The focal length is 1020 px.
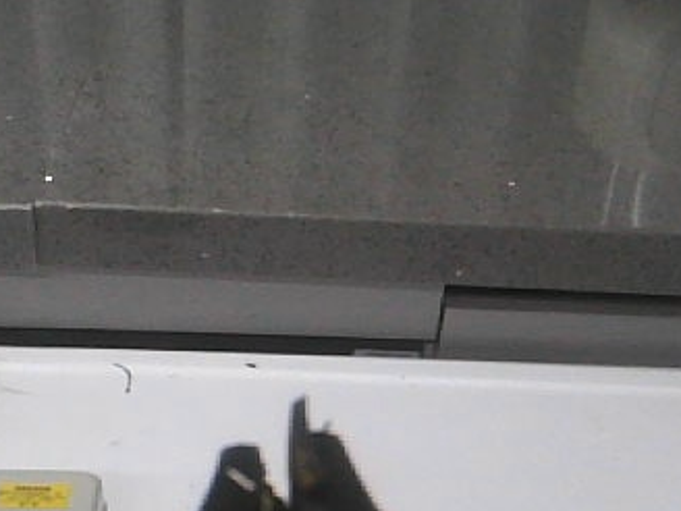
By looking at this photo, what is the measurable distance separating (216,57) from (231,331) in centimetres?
23.3

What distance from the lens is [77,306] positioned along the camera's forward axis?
0.568m

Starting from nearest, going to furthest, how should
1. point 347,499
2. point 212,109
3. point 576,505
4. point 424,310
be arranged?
point 347,499
point 576,505
point 424,310
point 212,109

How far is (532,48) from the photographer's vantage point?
0.784 meters

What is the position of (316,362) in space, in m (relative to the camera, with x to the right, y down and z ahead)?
(-0.014, 0.061, 0.582)

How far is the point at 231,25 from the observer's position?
0.785 metres

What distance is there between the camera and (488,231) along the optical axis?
54.2 cm

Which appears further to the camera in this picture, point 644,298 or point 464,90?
point 464,90

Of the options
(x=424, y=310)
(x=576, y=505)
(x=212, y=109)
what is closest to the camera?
(x=576, y=505)

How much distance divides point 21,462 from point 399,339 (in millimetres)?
223

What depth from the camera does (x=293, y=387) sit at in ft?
1.839

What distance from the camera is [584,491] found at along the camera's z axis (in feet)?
1.682

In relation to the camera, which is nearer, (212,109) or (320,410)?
(320,410)

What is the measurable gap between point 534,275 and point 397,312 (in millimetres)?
80

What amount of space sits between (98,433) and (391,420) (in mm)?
152

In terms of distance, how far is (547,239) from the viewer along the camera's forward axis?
1.793ft

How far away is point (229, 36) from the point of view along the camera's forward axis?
0.762 meters

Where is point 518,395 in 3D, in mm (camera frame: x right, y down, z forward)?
(97, 77, 573)

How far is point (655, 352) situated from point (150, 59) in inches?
15.10

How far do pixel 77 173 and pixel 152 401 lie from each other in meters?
0.131

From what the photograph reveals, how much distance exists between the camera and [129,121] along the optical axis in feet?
2.021

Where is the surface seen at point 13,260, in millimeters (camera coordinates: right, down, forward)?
(-173, 3, 531)

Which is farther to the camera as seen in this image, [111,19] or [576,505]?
[111,19]
